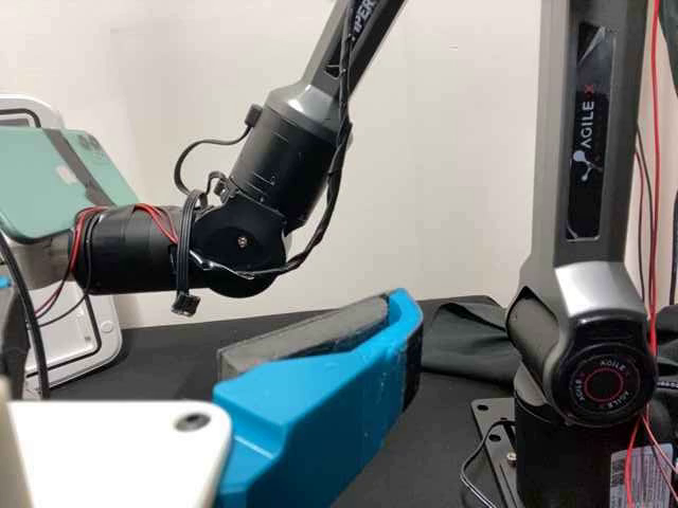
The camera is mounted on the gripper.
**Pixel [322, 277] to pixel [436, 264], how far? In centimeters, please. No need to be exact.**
about 19 cm

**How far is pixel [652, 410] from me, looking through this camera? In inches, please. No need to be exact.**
about 12 in

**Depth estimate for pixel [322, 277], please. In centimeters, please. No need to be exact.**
about 78 cm

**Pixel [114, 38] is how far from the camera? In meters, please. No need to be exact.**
about 0.69 m

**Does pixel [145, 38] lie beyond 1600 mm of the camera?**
nope

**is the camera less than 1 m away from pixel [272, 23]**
yep

